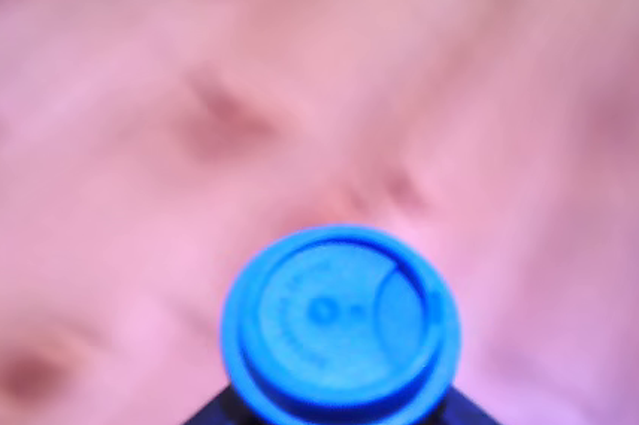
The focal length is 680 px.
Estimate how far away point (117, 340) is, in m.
0.22
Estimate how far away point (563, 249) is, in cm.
22.7
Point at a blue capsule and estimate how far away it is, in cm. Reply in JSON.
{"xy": [339, 333], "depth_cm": 9.5}
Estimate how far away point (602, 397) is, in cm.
19.4
